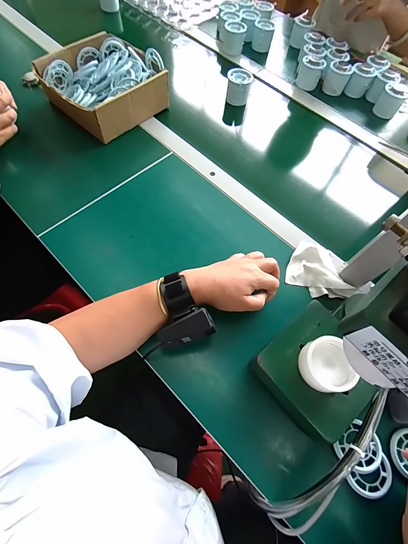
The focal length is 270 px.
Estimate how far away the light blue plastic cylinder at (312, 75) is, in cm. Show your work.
Endpoints: (317, 55), (302, 90)
Actual size ≈ 9.1 cm
Size in the image = √((317 − 302)² + (90 − 55)²) = 38 px
Depth = focal length × actual size / size in the image = 270 × 9.1 / 38 = 64.7 cm
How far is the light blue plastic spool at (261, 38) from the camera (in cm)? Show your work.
Endpoints: (265, 19), (260, 53)
Actual size ≈ 9.4 cm
Size in the image = √((265 − 260)² + (53 − 19)²) = 34 px
Depth = focal length × actual size / size in the image = 270 × 9.4 / 34 = 74.6 cm
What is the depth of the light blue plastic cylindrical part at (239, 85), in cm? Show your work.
Endpoints: (239, 68), (239, 107)
Actual size ≈ 8.9 cm
Size in the image = 107 − 68 = 39 px
Depth = focal length × actual size / size in the image = 270 × 8.9 / 39 = 61.6 cm
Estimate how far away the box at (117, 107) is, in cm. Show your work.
Endpoints: (76, 122), (166, 70)
Actual size ≈ 22.4 cm
Size in the image = √((166 − 76)² + (122 − 70)²) = 104 px
Depth = focal length × actual size / size in the image = 270 × 22.4 / 104 = 58.2 cm
